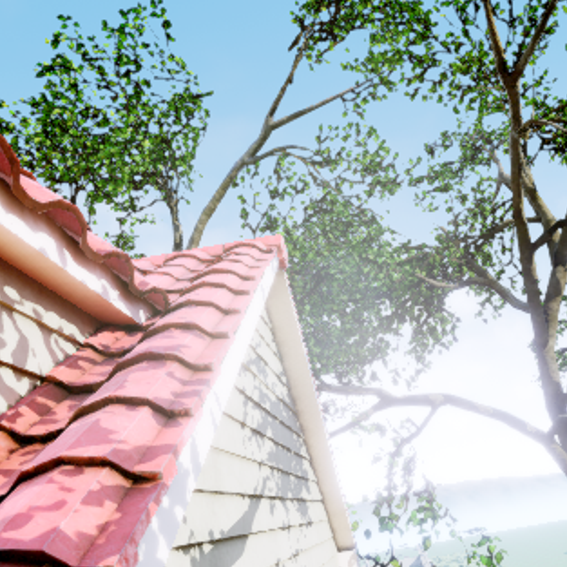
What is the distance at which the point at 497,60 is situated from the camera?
32.4ft

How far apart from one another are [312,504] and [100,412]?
5.22 m

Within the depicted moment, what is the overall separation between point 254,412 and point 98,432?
2.71m

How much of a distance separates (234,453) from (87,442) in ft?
6.37

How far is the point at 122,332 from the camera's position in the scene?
343 centimetres

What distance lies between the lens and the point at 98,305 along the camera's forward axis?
319 cm

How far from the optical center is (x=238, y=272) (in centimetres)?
421

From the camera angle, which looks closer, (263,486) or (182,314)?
(182,314)

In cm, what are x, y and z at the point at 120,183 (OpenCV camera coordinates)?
(-444, -267, 1757)

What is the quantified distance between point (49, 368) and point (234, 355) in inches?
33.7

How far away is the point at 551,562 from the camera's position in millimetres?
47621

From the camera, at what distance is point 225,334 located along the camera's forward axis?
303 cm

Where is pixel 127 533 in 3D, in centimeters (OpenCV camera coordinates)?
(-40, 66, 153)

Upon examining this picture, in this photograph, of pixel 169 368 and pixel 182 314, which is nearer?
pixel 169 368

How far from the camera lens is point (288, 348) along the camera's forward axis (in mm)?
6438

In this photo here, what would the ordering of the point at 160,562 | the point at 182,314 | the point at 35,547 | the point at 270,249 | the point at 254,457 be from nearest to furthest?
the point at 35,547 → the point at 160,562 → the point at 182,314 → the point at 254,457 → the point at 270,249

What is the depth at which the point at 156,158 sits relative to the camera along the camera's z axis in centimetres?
2031

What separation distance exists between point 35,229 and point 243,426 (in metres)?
2.14

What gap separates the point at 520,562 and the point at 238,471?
5909cm

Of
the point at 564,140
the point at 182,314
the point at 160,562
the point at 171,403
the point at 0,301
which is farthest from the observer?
the point at 564,140

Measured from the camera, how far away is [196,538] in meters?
2.74

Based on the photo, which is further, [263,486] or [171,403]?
[263,486]

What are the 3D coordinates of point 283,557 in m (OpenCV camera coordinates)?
(0.01, 2.24, 4.55)
